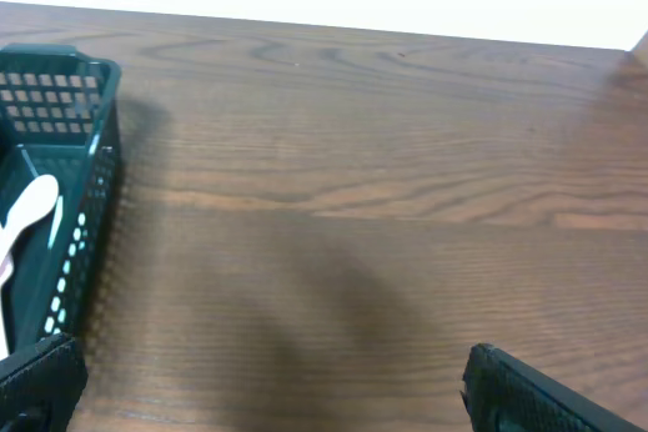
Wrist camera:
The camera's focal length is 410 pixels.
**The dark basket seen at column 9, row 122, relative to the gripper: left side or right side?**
Left.

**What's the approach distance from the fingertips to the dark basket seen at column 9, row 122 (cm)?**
28.1 cm.

